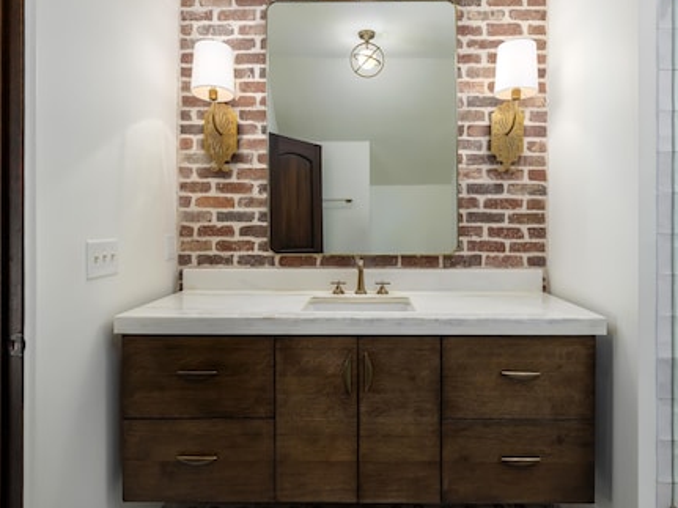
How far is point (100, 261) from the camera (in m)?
1.75
